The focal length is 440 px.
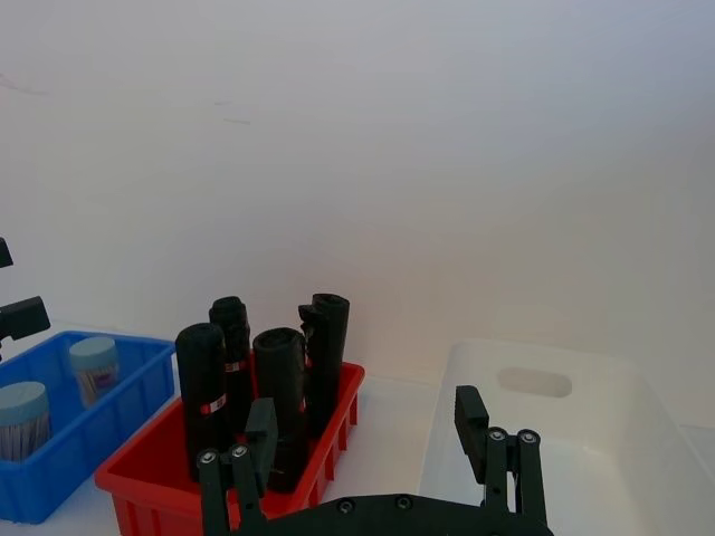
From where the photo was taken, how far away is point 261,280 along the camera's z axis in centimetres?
64.0

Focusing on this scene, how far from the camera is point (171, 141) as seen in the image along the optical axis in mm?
605

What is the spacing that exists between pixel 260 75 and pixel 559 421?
1.755ft

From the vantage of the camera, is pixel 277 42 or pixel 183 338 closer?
pixel 183 338

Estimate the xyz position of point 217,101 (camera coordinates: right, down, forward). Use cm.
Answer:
(-18.1, -21.8, 56.8)

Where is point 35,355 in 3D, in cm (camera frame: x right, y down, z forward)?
(-40.2, 10.9, 54.5)

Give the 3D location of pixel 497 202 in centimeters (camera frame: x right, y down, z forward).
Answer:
(16.1, -7.6, 50.3)

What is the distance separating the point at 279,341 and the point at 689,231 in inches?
16.96

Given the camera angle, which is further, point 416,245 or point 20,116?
point 20,116

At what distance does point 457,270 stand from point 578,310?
14.6cm

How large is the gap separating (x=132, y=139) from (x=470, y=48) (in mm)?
469

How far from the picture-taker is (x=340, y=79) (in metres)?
0.51

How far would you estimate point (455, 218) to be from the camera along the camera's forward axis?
0.52m

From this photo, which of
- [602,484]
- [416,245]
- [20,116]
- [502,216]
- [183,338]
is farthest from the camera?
[20,116]

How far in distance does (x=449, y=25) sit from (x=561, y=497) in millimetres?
488

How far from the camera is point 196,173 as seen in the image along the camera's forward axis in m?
0.61

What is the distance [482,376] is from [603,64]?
34.7 cm

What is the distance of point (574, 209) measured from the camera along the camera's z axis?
47.9 centimetres

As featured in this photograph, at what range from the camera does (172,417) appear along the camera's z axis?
0.44 m

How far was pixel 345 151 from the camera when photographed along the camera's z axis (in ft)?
1.77

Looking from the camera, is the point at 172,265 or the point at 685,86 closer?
the point at 685,86

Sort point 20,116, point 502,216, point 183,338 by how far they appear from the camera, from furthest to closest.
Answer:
point 20,116, point 502,216, point 183,338

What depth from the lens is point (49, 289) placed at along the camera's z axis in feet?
2.54
